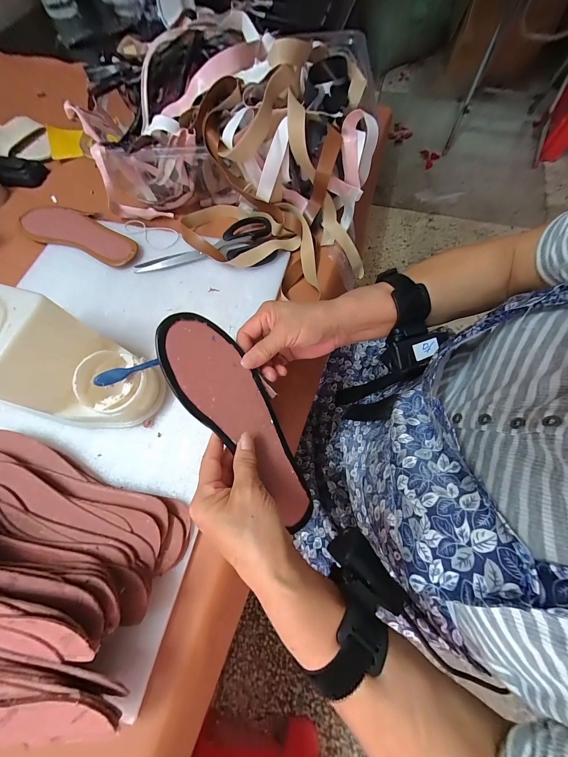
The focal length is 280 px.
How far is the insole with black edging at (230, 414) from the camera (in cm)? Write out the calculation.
Opposite edges: (164, 318), (311, 515)
Real size ≈ 23.8 cm
Apparent size = √((311 − 164)² + (515 − 318)²) = 246 px
Depth = focal length × real size / apparent size = 280 × 23.8 / 246 = 27.1 cm
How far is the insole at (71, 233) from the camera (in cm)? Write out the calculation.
Opposite edges: (22, 215), (138, 253)
Real size ≈ 18.2 cm
Apparent size = √((138 − 22)² + (253 − 215)²) = 122 px
Depth = focal length × real size / apparent size = 280 × 18.2 / 122 = 41.8 cm
